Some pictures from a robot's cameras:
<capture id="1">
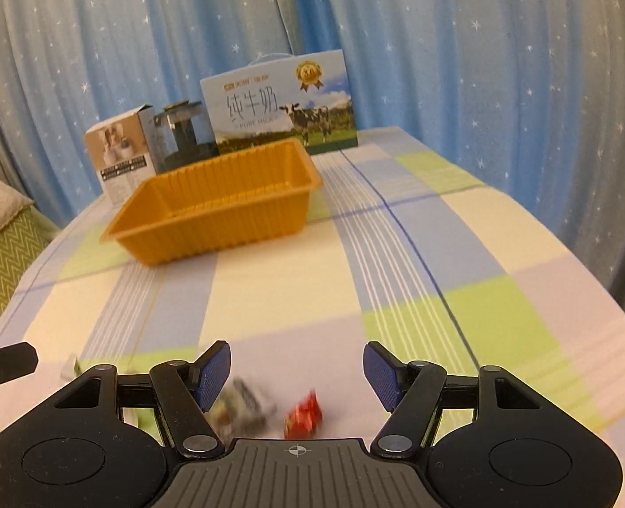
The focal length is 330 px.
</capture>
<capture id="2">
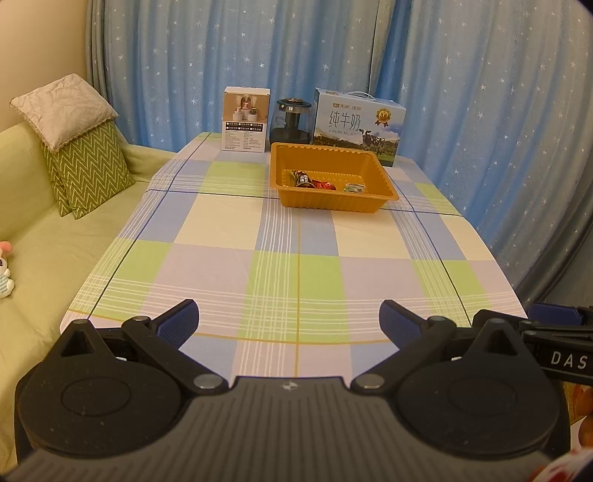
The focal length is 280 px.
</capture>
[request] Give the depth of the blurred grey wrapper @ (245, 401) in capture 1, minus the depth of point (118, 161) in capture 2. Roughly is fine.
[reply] -94 cm
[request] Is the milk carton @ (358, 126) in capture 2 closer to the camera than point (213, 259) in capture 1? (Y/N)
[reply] N
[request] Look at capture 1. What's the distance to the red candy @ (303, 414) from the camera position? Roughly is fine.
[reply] around 19 cm
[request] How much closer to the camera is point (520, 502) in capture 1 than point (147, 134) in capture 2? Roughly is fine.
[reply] 125 cm
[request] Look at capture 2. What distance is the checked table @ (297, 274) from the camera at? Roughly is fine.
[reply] around 44 cm
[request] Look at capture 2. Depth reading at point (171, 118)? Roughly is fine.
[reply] around 124 cm
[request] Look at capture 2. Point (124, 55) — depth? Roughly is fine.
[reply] around 103 cm
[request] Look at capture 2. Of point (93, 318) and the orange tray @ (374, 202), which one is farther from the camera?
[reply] the orange tray @ (374, 202)
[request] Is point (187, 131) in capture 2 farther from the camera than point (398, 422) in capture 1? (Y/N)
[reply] Y
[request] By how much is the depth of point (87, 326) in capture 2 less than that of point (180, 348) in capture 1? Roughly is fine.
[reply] 20 cm
